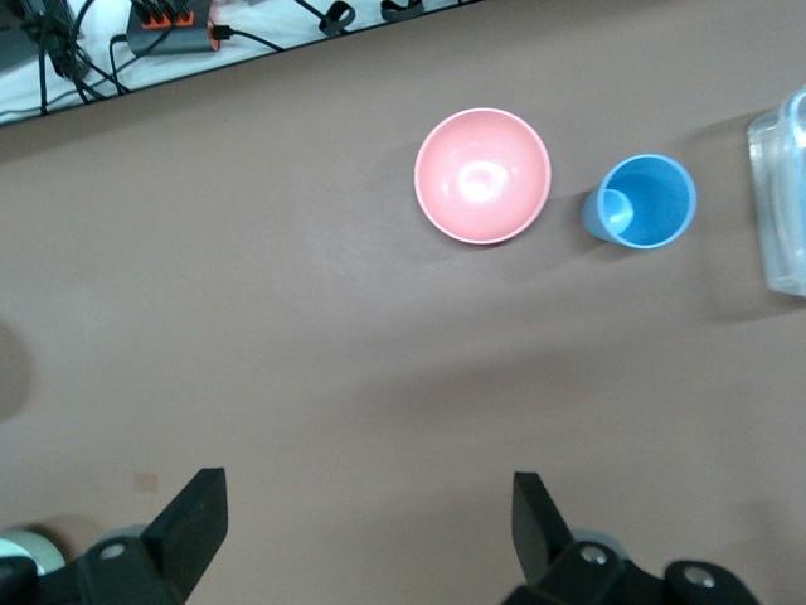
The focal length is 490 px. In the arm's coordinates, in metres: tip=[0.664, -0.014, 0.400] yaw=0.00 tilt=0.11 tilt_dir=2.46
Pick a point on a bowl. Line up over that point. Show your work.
Bowl: pixel (482, 169)
Spot straight below the gripper: (423, 339)
Offset right in the image ≈ 0.067 m
Offset up in the image ≈ 0.188 m
Image right, in the arm's axes = (cos(yaw), sin(yaw)) = (cos(0.00), sin(0.00)) = (1.000, 0.000)
Image up, in the arm's axes = (-sin(yaw), cos(yaw)) = (0.000, 1.000)
Move = offset right × image right + offset up × image up = 0.067 × (1.000, 0.000) + 0.188 × (0.000, 1.000) = (0.067, 0.188) m
Goal = tip + move = (0.664, -0.014) + (0.067, 0.188) = (0.731, 0.174) m
Distance to move = √(0.067² + 0.188²) = 0.200 m
Already lined up (within 0.02 m)? 0.200 ≥ 0.02, so no
